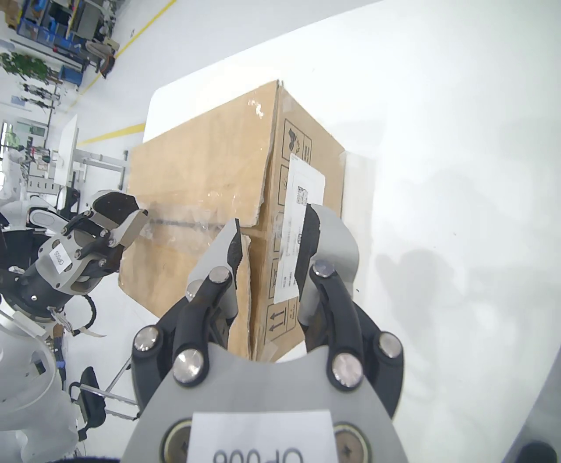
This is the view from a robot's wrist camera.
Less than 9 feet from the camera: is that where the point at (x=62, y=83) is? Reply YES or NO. NO.
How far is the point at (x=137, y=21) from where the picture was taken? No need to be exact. 9 feet.
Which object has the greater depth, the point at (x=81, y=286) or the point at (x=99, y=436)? The point at (x=99, y=436).
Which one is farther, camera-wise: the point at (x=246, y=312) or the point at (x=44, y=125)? The point at (x=44, y=125).
